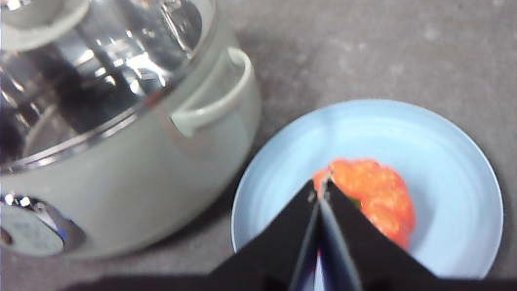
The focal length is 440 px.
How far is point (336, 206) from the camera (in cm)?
11.0
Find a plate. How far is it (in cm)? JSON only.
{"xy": [449, 196], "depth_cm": 34.0}
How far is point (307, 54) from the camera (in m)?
0.494
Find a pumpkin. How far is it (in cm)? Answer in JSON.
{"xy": [376, 200], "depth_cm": 29.1}
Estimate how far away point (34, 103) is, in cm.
41.7
